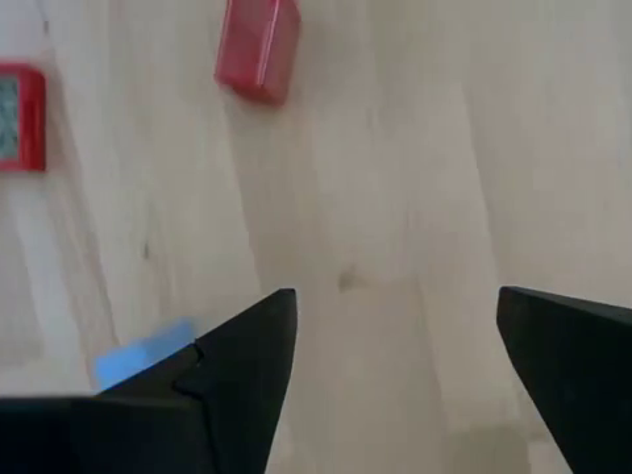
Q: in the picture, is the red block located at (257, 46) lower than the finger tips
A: No.
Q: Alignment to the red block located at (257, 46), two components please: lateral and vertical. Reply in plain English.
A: Go 63 mm to the left and 70 mm up.
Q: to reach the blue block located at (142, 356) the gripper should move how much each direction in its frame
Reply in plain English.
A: Should be 119 mm to the left, 72 mm down and 79 mm forward.
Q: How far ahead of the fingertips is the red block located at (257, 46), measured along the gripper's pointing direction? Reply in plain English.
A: Close to 133 mm.
